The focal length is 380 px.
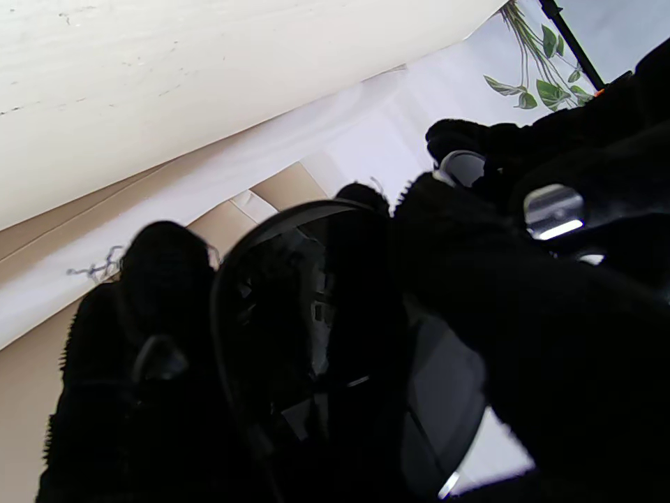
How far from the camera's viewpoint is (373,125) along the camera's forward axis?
63.0 centimetres

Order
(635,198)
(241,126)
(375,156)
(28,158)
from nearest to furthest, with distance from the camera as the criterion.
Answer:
(635,198)
(28,158)
(241,126)
(375,156)

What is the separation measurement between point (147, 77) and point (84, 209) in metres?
0.20

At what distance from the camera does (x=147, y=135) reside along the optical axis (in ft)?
1.18

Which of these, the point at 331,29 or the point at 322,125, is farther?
the point at 322,125

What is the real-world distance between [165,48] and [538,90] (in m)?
0.79

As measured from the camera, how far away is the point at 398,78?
676mm

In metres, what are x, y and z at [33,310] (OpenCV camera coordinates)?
(-0.296, 0.058, 0.347)

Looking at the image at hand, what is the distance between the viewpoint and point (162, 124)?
35.6cm

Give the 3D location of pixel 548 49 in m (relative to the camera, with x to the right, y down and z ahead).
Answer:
(0.461, -0.437, 0.863)

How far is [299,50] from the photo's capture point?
1.303 ft

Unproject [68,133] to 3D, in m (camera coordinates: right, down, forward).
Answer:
(-0.208, -0.092, 0.279)

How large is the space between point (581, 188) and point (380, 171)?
52.1cm

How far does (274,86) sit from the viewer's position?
1.447 ft

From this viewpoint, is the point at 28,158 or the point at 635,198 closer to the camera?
the point at 635,198

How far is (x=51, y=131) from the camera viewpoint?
0.27 meters

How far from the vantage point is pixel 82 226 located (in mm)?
390

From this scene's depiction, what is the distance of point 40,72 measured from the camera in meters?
0.21

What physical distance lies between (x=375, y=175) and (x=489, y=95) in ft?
1.09

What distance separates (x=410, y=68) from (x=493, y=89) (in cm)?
18.4

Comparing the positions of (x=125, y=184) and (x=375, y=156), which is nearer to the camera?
(x=125, y=184)

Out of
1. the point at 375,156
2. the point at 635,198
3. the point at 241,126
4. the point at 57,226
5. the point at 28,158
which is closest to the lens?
the point at 635,198

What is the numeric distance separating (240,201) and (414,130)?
1.129 feet
